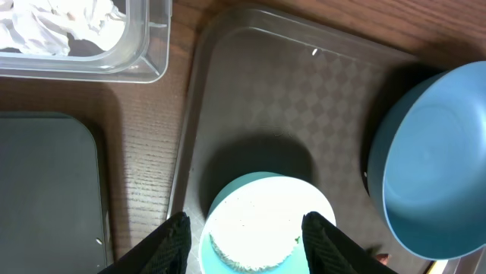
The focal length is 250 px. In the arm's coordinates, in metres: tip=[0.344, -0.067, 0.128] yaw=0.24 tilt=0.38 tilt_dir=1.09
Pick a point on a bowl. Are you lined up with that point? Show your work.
Bowl: at (427, 159)
Going straight down, the gripper lands at: (205, 148)
Gap right in the picture: about 0.259 m
Gap up in the picture: about -0.023 m
Picture right, in the arm's axes = (cos(yaw), sin(yaw)) = (cos(0.24), sin(0.24)) = (0.971, 0.238)
Picture up, in the arm's axes = (-sin(yaw), cos(yaw)) = (-0.238, 0.971)
Move = gap right * picture right + gap up * picture up = 0.259 * (0.971, 0.238) + (-0.023) * (-0.238, 0.971) = (0.257, 0.039) m
Target = tip + move = (0.344, -0.067) + (0.257, 0.039) = (0.601, -0.028) m
Length of the move = sqrt(0.257^2 + 0.039^2) = 0.260 m
Lined up (within 0.02 m)? 0.260 >= 0.02, so no
